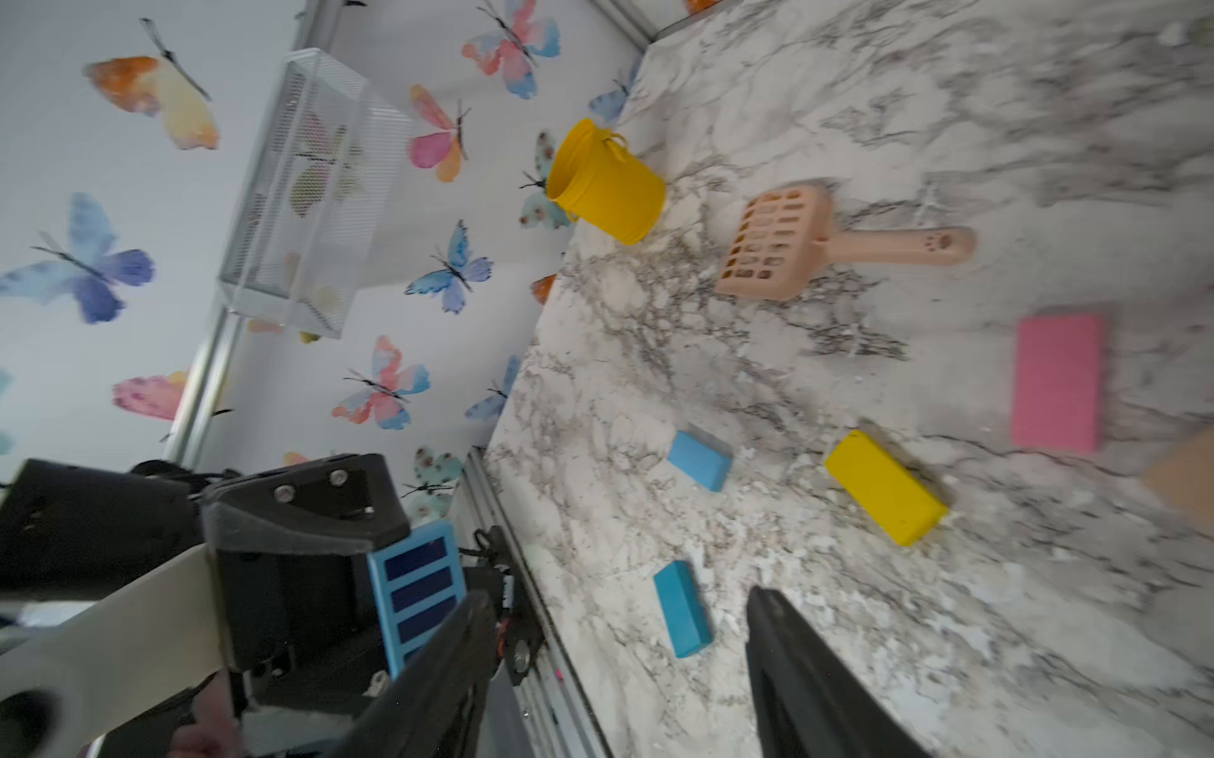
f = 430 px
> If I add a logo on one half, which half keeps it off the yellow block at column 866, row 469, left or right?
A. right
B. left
B
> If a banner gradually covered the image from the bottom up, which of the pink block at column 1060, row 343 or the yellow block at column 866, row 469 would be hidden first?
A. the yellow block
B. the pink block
A
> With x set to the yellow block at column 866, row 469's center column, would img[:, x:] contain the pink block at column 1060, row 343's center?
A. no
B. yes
B
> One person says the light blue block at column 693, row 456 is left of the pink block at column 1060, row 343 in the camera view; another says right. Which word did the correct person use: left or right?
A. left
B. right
A
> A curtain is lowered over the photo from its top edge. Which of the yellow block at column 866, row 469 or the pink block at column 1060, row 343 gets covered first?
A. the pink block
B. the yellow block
A
